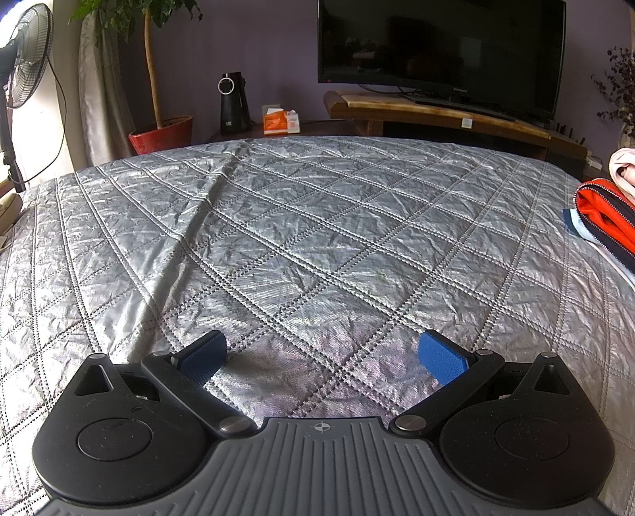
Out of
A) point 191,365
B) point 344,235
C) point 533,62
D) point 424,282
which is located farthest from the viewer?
point 533,62

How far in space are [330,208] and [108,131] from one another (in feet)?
3.675

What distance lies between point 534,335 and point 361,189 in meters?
0.223

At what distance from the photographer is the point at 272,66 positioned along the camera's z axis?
3.524 feet

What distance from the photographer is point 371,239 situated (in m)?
0.234

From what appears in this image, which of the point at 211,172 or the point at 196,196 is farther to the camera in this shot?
the point at 211,172

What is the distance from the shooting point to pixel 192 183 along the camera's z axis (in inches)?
13.03

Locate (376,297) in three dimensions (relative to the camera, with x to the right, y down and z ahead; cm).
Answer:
(3.4, 1.8, 18.4)

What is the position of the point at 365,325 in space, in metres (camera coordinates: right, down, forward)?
(0.024, 0.032, 0.167)

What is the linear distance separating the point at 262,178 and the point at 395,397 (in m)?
0.284

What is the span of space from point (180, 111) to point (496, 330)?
1.462 meters

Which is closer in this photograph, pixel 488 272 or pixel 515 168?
pixel 488 272

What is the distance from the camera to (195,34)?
2.996 ft

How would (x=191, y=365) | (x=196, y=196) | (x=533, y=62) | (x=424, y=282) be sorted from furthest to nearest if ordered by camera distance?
(x=533, y=62) → (x=196, y=196) → (x=424, y=282) → (x=191, y=365)

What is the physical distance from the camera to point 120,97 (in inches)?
33.06

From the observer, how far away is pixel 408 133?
2.984ft

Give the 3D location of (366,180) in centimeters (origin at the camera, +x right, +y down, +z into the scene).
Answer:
(4.9, -10.3, 33.0)

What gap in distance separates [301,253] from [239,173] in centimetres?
19.0

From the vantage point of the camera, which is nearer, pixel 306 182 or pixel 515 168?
pixel 306 182

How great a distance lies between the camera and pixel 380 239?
236 millimetres

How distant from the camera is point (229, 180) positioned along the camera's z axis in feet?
1.079

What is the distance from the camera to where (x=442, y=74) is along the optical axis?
2.831 ft

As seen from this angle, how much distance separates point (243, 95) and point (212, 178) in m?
0.874
